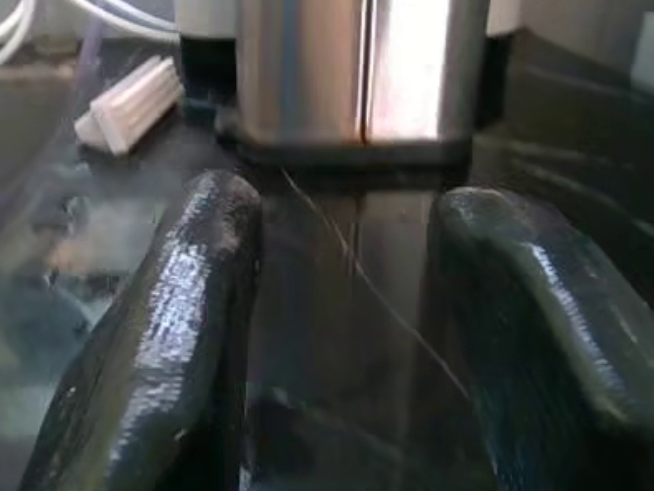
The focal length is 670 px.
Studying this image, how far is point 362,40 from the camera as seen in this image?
0.272 metres

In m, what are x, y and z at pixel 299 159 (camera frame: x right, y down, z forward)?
(-0.013, -0.039, 0.296)

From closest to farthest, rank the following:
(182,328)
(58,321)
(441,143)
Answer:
(182,328), (58,321), (441,143)

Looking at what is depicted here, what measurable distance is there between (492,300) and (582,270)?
11 mm

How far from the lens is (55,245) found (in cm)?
22.9

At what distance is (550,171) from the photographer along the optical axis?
1.011ft

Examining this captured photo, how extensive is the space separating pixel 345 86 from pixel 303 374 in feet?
0.466

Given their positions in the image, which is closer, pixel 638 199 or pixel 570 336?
pixel 570 336

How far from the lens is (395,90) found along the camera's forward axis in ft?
0.934

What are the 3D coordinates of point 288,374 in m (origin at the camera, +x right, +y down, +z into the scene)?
(-0.011, 0.035, 0.185)

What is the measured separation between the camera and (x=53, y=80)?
0.442 m

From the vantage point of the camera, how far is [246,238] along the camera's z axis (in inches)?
3.23

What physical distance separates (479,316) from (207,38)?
345mm

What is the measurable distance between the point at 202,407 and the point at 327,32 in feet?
0.777

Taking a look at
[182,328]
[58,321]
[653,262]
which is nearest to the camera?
[182,328]

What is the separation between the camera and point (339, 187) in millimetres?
284

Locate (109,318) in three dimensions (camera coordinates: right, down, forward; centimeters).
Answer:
(-2.2, 0.7, 6.5)

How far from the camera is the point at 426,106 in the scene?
292 millimetres

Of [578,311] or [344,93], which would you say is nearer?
[578,311]

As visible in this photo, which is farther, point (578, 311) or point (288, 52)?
point (288, 52)

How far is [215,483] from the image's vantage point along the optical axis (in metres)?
0.062

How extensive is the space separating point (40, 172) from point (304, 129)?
12.2 cm

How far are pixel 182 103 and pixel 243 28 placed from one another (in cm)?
9.1
